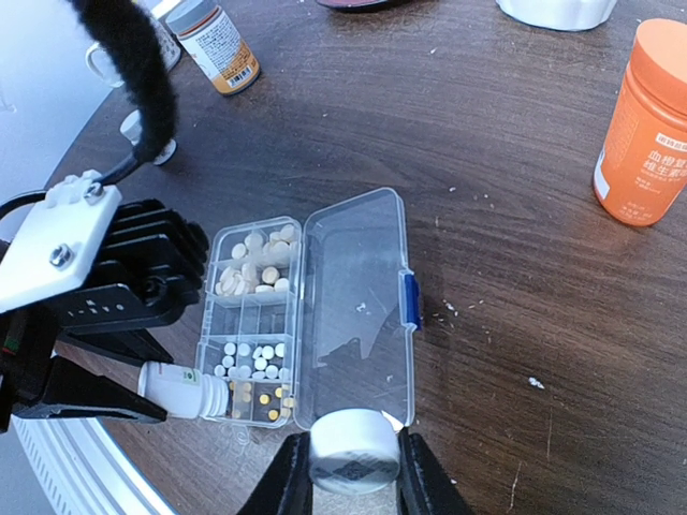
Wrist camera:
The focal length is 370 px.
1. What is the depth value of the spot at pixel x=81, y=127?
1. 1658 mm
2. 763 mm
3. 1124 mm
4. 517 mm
4. 517 mm
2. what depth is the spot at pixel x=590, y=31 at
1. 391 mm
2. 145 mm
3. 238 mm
3. 238 mm
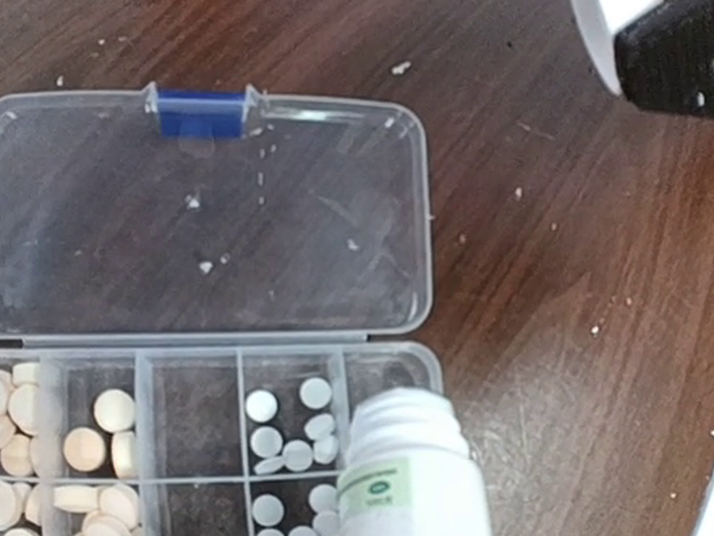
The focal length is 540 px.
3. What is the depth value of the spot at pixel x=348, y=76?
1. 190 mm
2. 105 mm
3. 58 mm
1. 190 mm
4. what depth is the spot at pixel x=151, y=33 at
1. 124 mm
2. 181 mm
2. 181 mm
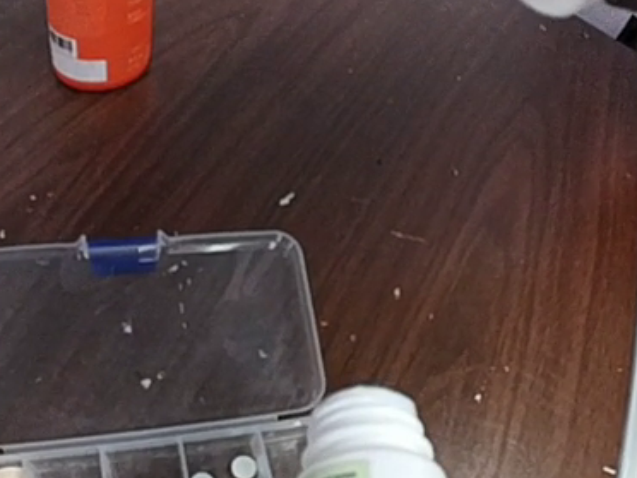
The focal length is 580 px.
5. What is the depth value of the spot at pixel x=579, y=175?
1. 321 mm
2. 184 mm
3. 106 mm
1. 321 mm
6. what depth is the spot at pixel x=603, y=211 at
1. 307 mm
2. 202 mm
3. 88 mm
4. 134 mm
1. 307 mm
